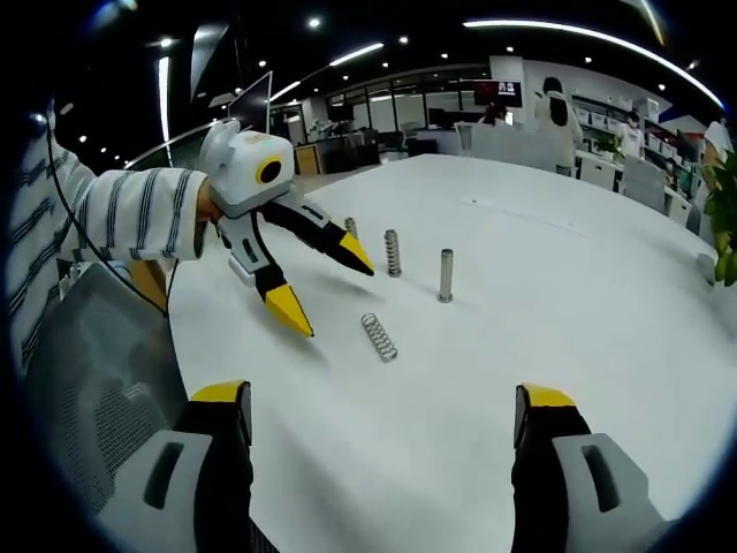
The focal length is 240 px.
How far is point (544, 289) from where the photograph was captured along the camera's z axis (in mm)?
245

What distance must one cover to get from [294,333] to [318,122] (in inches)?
230.10

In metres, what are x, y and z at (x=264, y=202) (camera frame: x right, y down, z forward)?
(-0.108, -0.075, 0.206)

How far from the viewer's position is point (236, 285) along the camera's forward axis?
0.338 m

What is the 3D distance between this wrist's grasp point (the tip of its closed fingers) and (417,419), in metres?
0.057

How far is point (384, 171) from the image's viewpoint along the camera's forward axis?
0.833 m

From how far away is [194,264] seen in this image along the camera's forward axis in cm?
43.9

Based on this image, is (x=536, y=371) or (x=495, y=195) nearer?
(x=536, y=371)

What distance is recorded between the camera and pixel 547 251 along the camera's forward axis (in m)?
0.306

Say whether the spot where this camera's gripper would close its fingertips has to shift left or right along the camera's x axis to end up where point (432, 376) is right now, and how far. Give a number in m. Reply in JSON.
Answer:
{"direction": "right", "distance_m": 0.041}

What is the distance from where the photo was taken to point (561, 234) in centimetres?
34.3

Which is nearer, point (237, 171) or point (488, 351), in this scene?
point (237, 171)

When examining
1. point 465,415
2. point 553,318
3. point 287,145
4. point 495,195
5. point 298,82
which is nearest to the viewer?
point 465,415

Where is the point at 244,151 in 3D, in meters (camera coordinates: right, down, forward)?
(-0.105, -0.102, 0.152)

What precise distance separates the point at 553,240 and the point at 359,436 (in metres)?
0.401

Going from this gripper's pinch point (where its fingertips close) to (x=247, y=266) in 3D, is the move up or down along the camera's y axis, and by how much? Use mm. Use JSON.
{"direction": "up", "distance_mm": 74}

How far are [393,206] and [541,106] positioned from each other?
245.0 centimetres

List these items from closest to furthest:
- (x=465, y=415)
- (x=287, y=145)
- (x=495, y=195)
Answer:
(x=465, y=415)
(x=287, y=145)
(x=495, y=195)

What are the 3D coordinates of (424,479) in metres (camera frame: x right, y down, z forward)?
(0.030, 0.131, 0.120)

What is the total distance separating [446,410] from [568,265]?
0.908ft

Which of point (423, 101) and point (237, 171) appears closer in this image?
point (237, 171)

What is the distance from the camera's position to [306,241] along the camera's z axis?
24.5 centimetres

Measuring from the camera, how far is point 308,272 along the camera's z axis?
337 mm

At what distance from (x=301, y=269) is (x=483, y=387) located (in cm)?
28.6

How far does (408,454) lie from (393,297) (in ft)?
0.555

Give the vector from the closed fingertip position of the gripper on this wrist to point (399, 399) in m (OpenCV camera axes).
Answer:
(0.012, 0.030, 0.049)

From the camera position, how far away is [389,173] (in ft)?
2.576
